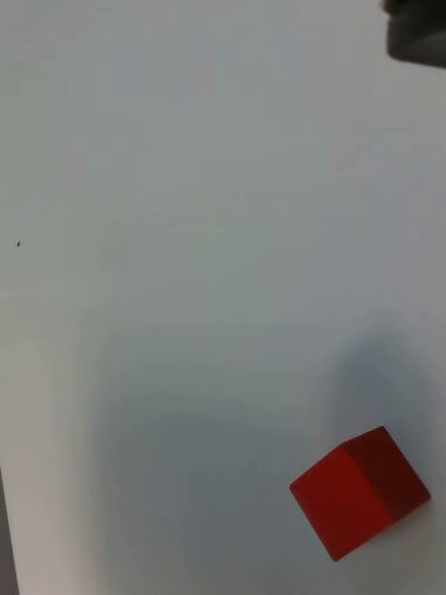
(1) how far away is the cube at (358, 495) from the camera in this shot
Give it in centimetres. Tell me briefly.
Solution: 39.3 centimetres.
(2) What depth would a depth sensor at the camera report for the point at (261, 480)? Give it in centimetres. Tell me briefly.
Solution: Around 50.6 centimetres.
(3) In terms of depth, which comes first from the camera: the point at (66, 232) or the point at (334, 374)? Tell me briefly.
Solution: Going with the point at (334, 374).
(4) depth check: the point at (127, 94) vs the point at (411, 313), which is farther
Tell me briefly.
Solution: Looks like the point at (127, 94).
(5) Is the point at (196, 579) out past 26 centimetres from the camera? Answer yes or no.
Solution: yes
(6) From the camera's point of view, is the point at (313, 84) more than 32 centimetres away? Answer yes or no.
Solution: yes
